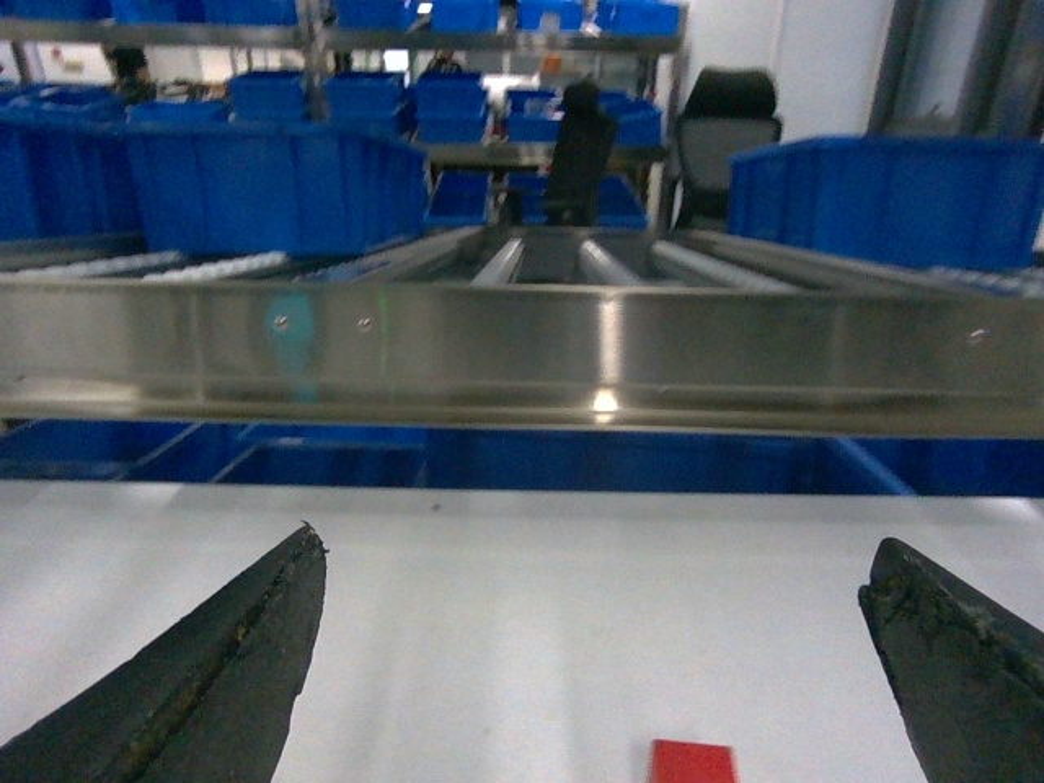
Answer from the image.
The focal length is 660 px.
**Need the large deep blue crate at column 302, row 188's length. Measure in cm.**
48.8 cm

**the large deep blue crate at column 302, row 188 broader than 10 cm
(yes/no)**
yes

